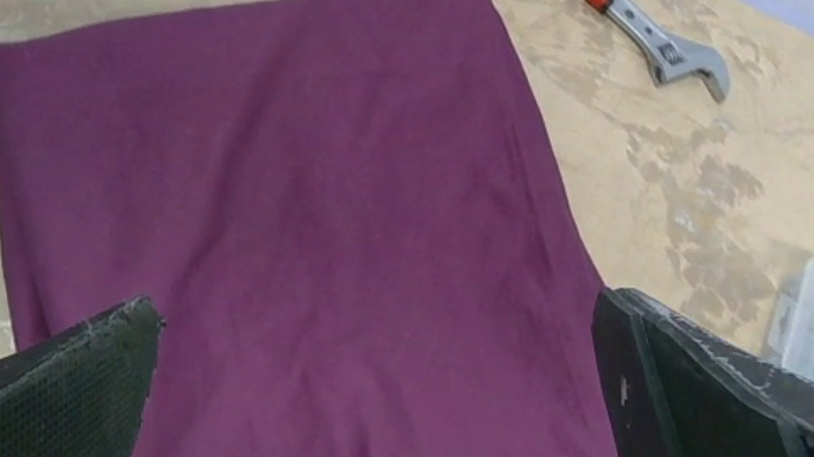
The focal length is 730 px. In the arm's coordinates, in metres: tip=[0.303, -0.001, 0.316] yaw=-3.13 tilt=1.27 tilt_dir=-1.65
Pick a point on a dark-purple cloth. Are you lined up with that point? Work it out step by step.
Dark-purple cloth: at (278, 166)
Spot straight below the gripper: (266, 417)
Error right in the picture ≈ -0.005 m
Error up in the picture ≈ 0.132 m
Picture right, in the arm's axes = (cos(yaw), sin(yaw)) = (cos(-3.13), sin(-3.13)) = (-1.000, -0.012)
Picture up, in the arm's axes = (-sin(yaw), cos(yaw)) = (0.012, -1.000)
Move = error right · picture right + error up · picture up = -0.005 · (-1.000, -0.012) + 0.132 · (0.012, -1.000) = (0.007, -0.132) m
New position = tip + move = (0.303, -0.001) + (0.007, -0.132) = (0.310, -0.133) m
Length of the move = √(0.007² + (-0.132)²) = 0.132 m
Lined up (within 0.02 m)? 0.132 ≥ 0.02, so no
